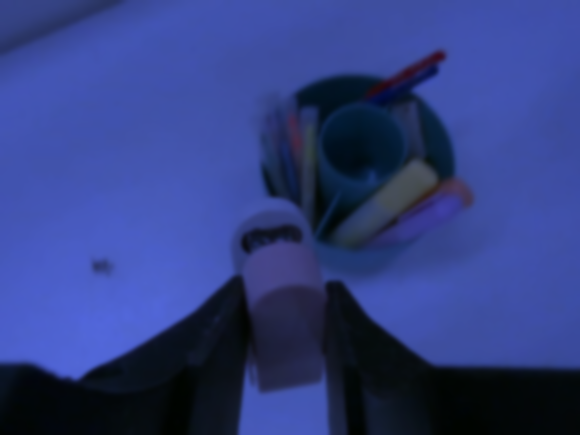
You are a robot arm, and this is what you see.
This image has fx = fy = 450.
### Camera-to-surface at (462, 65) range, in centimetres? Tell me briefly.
Around 47.3 cm.

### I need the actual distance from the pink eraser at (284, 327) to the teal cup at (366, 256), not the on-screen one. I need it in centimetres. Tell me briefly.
Somewhere around 21.8 cm.

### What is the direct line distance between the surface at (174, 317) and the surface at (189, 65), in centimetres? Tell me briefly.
Roughly 25.6 cm.

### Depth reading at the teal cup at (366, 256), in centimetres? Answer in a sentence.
I'd estimate 33.0 cm.

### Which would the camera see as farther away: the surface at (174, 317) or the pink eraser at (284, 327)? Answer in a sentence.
It's the surface at (174, 317).

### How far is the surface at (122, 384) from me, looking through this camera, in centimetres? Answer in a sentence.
I'd say 6.5 cm.

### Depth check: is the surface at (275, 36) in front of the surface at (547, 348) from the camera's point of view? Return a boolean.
false

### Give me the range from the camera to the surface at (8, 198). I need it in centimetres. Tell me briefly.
42.9 cm, roughly.

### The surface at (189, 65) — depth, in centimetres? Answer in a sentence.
It's roughly 47.2 cm from the lens.

